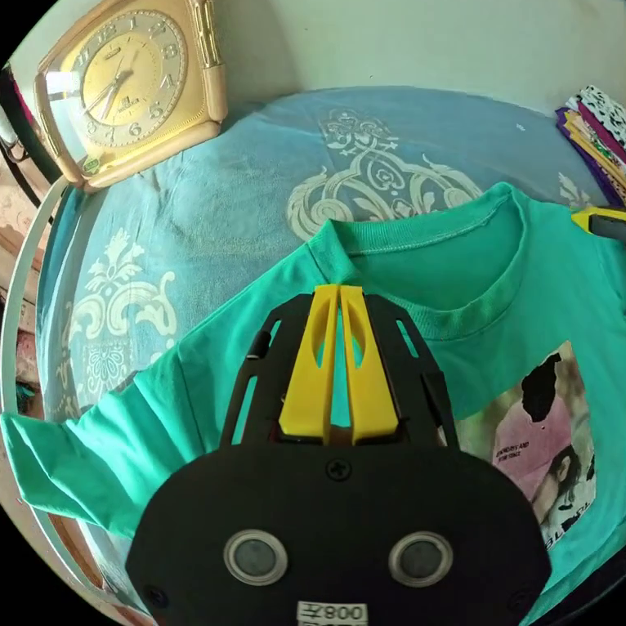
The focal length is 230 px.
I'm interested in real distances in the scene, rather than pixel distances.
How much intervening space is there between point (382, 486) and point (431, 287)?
0.18m

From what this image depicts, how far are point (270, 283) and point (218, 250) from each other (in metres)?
0.08

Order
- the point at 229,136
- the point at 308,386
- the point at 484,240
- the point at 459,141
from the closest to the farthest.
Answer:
the point at 308,386 < the point at 484,240 < the point at 459,141 < the point at 229,136

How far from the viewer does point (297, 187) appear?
23.7cm

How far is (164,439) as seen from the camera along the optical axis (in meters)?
0.17

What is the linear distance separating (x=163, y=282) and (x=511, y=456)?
0.39m

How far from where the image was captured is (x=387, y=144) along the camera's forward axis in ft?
0.80

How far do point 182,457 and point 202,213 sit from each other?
25.7cm

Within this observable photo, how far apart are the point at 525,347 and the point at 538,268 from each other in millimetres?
97

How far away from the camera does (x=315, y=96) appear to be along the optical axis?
11.80 inches

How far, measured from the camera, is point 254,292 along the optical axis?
19.8 cm

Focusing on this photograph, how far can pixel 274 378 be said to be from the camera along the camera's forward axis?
78 millimetres

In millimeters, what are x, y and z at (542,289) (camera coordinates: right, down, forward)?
(243, -20, 165)

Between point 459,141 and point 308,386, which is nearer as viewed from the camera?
point 308,386

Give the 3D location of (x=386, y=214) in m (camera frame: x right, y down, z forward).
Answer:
(0.075, -0.101, 0.214)

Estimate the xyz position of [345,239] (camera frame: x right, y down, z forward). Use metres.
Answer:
(0.029, -0.068, 0.204)

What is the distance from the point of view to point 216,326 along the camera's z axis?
196 millimetres

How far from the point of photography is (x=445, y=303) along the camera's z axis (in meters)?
0.18

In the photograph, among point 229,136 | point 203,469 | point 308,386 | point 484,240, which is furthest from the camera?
point 229,136

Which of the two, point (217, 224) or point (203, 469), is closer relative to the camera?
point (203, 469)

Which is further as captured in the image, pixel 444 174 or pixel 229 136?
pixel 229 136

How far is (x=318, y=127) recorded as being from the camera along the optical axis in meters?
0.27

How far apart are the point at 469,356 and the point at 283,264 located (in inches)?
7.07
